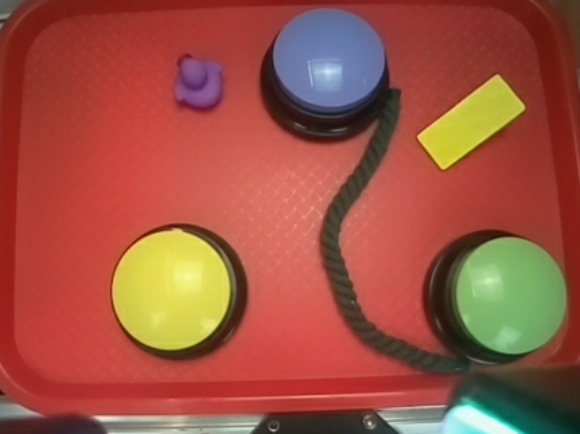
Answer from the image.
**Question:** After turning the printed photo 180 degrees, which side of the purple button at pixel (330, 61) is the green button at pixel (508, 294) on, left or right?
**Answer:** left

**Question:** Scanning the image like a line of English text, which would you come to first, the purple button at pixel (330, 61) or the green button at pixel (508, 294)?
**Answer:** the purple button

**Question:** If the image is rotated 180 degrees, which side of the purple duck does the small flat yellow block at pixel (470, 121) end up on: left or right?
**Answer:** left

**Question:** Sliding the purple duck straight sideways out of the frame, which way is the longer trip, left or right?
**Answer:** right

